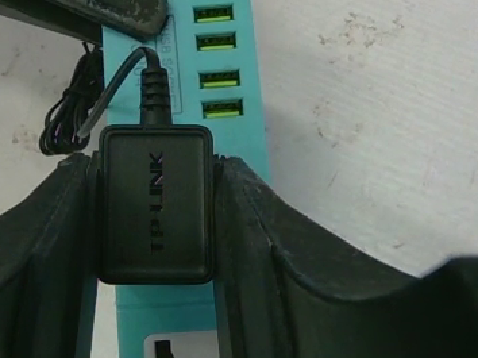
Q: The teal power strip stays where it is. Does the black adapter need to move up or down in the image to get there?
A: Up
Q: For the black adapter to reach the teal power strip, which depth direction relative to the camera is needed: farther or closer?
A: Farther
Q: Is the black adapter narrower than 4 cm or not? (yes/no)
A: Yes
